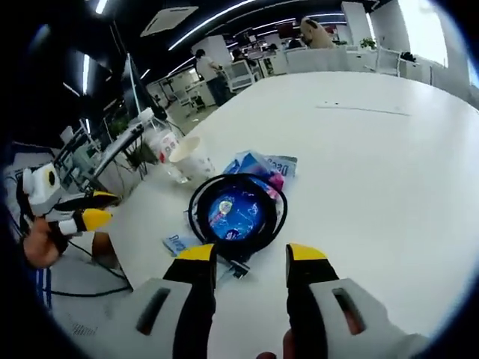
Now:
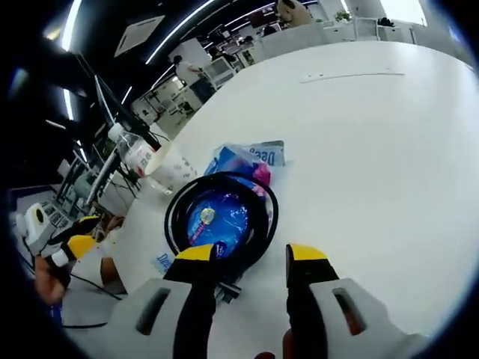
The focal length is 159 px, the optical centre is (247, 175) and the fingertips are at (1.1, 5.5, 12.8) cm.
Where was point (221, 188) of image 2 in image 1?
[240, 186]
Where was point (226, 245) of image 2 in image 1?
[239, 233]
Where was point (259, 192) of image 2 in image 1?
[271, 195]
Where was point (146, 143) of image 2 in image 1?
[172, 133]
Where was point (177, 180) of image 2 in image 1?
[198, 173]
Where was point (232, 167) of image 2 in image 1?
[252, 171]
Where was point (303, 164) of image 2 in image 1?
[310, 179]
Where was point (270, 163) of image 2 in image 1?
[283, 173]
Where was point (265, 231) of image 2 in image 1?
[273, 226]
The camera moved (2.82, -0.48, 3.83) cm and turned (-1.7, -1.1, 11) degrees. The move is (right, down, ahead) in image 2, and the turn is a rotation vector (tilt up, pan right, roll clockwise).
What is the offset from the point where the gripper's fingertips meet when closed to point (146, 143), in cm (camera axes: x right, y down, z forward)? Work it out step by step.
In image 1: (172, 133)
Lens distortion: too large to triangulate
Depth: about 24.4 cm
Right of the camera: about -18.5 cm
Down from the camera: about -5.7 cm
From the fingertips = (right, down, depth) - fingertips = (-18.5, -5.7, 24.4) - (1.1, 5.5, 12.8) = (-19.6, -11.2, 11.6) cm
Between the fingers? no
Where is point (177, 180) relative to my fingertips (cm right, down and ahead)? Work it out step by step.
In image 1: (198, 173)
Lens distortion: too large to triangulate
Depth: about 22.0 cm
Right of the camera: about -10.5 cm
Down from the camera: about 0.8 cm
From the fingertips = (right, down, depth) - fingertips = (-10.5, 0.8, 22.0) - (1.1, 5.5, 12.8) = (-11.6, -4.7, 9.2) cm
Between the fingers? no
